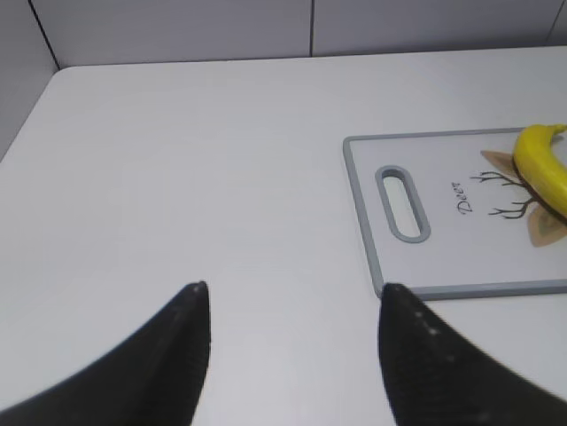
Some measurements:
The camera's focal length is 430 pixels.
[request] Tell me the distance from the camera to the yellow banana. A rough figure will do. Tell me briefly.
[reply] Maybe 46 cm.
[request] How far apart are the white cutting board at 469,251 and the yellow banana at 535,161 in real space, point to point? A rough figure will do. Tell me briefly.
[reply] They're about 13 cm apart.
